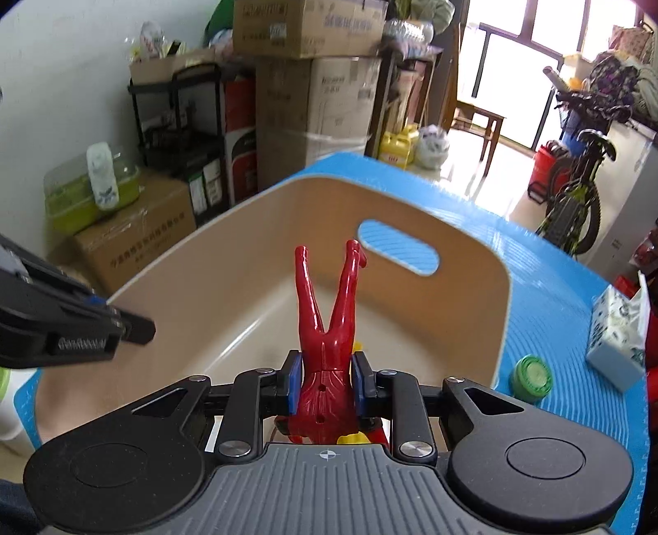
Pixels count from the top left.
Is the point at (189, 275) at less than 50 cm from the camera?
Yes
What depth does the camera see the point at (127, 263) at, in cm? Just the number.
78.5
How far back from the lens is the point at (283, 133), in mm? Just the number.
917
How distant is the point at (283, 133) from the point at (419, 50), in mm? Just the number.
771
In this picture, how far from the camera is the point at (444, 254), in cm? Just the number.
24.6
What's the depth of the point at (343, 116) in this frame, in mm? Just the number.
939
